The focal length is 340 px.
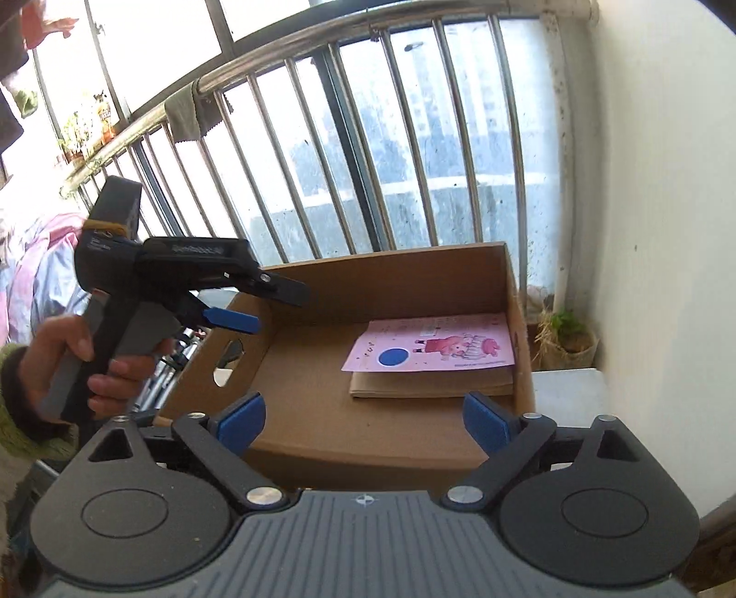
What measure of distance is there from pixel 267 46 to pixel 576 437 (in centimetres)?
90.6

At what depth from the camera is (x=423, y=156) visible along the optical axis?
2.542ft

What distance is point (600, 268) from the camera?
68.1 cm

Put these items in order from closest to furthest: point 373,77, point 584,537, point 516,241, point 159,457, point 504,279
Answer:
point 584,537
point 159,457
point 504,279
point 373,77
point 516,241

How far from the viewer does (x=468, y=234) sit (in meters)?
0.895

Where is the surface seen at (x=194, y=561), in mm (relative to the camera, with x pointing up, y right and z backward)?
(-38, -26, -36)

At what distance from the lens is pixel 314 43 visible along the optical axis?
58.9 cm

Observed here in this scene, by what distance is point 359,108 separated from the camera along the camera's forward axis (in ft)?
2.391

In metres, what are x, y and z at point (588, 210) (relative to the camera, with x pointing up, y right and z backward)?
(0.258, 0.568, -0.679)

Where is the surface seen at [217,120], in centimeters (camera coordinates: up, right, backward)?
(55.2, -41.3, -78.2)

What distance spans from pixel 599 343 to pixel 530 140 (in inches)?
21.38

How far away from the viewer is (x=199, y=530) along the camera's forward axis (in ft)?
0.143

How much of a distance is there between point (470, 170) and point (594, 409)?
2.174 ft

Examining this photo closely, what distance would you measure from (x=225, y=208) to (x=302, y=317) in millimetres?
657

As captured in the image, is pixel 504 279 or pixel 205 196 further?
pixel 205 196

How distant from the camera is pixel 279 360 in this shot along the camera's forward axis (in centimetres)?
48.5

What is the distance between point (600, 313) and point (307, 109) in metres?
0.911

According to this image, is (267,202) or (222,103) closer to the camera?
(222,103)

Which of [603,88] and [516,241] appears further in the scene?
[516,241]

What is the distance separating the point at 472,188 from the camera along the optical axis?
79.5cm

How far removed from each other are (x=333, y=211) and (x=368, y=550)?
3.187 feet

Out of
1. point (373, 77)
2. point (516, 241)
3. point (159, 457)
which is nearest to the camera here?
point (159, 457)

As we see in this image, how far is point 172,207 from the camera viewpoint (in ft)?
3.438
